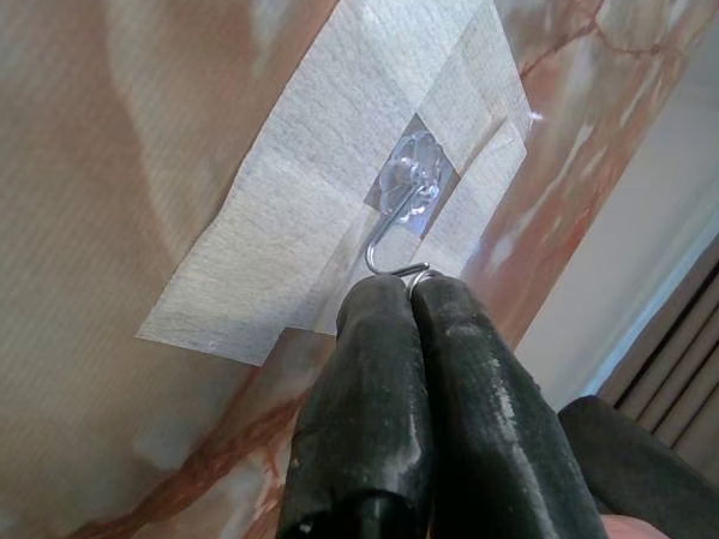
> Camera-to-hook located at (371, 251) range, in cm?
12.0 cm
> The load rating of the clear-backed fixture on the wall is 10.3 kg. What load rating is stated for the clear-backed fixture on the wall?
10.3 kg
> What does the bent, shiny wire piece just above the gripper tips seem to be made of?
Silvery metal
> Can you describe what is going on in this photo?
A gripper with two dark fingers reaches up toward a small fixture on a marble-patterned surface. Pale textured strips surround the fixture, which has a clear, flower-like base. Part of a plain light surface and some brownish vertical folds or slats show at the right.
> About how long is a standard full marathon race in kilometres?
About 42.2 km
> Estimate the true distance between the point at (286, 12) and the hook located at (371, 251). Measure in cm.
6.0 cm
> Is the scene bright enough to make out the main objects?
Yes, the lighting is somewhat soft, but the main objects are easy to make out.
